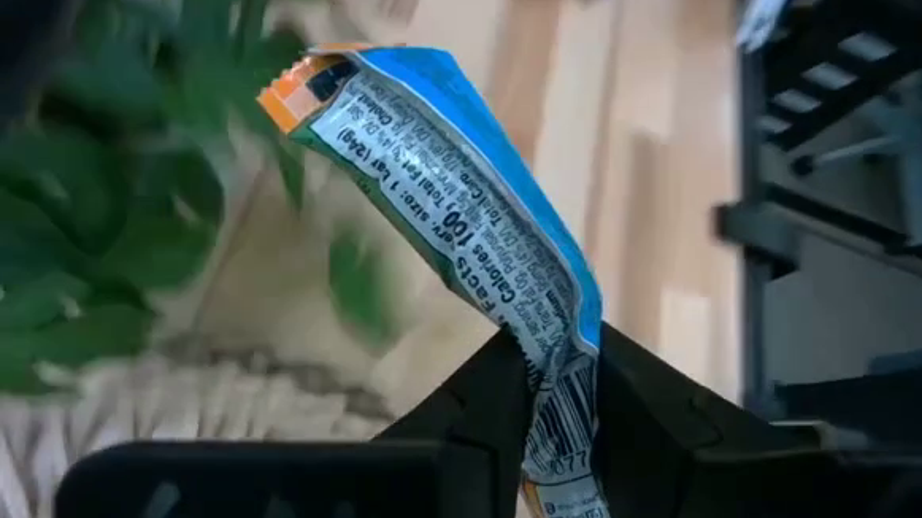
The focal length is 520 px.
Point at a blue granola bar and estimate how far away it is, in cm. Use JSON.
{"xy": [462, 191], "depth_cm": 9.3}
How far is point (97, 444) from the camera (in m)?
0.187
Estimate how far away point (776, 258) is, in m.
0.319
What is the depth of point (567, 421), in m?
0.096
